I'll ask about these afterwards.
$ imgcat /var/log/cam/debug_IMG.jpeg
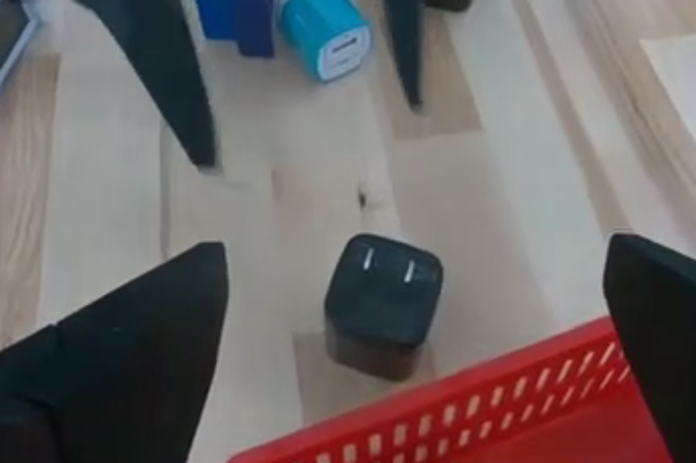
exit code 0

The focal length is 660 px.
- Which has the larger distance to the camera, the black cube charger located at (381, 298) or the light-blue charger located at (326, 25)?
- When the black cube charger located at (381, 298) and the light-blue charger located at (326, 25) are compared by camera distance, the farther is the light-blue charger.
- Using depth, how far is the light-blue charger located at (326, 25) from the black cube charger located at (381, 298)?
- A straight line from the light-blue charger located at (326, 25) to the black cube charger located at (381, 298) would be 12 cm long.
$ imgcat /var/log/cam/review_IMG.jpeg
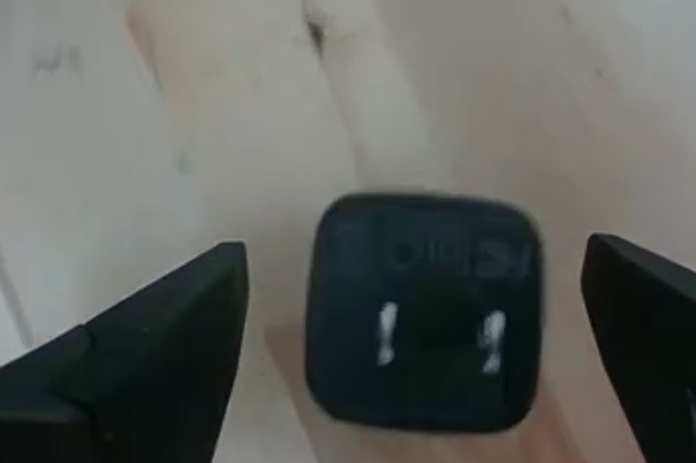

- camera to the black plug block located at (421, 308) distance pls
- The camera is separated from the black plug block located at (421, 308) by 9 cm.
